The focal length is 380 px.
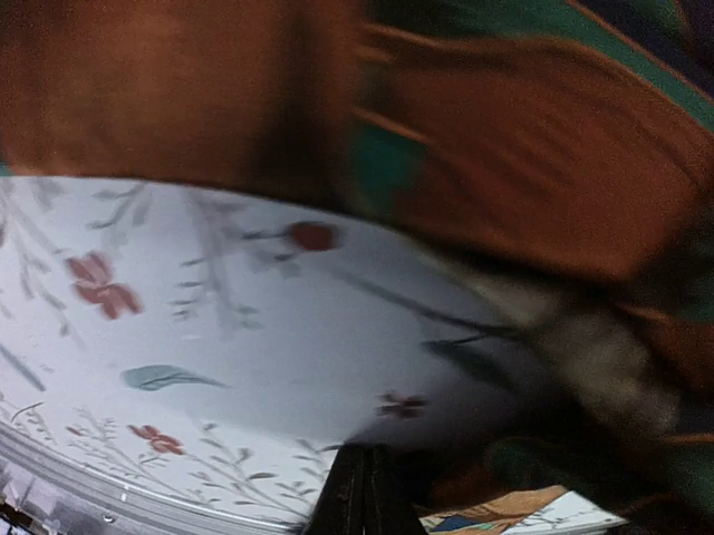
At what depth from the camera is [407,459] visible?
93 mm

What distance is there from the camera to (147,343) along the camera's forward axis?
0.074m

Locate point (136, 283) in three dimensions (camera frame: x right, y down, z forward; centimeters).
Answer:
(-4.3, 0.4, 6.4)

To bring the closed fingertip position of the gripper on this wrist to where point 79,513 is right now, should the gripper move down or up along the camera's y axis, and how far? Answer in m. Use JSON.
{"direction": "down", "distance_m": 0.125}

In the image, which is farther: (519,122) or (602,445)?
(602,445)

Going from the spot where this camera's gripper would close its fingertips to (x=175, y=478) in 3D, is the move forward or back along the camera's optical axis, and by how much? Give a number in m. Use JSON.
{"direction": "forward", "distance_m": 0.025}

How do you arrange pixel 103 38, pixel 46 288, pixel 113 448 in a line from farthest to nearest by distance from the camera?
pixel 113 448 → pixel 46 288 → pixel 103 38

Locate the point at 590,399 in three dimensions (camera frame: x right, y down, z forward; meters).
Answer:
(0.050, 0.029, 0.068)

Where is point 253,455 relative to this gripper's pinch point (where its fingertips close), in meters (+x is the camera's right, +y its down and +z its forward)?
(-0.032, 0.003, 0.005)

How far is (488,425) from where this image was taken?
0.272ft

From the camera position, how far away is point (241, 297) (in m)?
0.064

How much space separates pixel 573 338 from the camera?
6.1 cm

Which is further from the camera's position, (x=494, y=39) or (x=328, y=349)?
(x=328, y=349)

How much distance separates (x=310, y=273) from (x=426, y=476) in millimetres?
77

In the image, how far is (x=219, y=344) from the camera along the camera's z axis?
0.235ft

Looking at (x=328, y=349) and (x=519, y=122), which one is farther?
(x=328, y=349)

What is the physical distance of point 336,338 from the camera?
6.8cm

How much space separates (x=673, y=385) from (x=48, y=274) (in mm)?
141

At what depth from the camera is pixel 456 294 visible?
6.2 centimetres

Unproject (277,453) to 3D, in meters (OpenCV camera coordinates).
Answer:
(-0.023, 0.052, 0.096)

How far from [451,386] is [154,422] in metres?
0.084

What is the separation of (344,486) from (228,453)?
0.046 m

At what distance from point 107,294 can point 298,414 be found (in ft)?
0.165

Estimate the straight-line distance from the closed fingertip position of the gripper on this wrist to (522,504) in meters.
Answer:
0.057

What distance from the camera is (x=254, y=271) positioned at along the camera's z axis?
0.061 meters

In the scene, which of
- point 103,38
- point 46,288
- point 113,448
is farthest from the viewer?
point 113,448

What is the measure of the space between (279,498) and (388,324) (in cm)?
9.6
